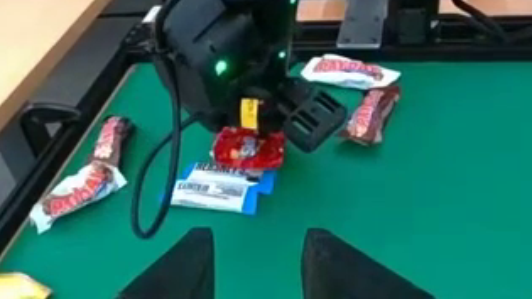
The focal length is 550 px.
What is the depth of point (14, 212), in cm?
54.0
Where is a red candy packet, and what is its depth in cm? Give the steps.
Location: (242, 151)
Edge pixels: (214, 144), (283, 153)
Span in pixels = sqrt((283 - 214)**2 + (153 - 144)**2) = 70 px
Actual span ~ 6.9 cm
Depth = focal length * actual span / span in pixels = 550 * 6.9 / 70 = 54.2 cm
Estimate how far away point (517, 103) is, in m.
0.538
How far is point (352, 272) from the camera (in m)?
0.084
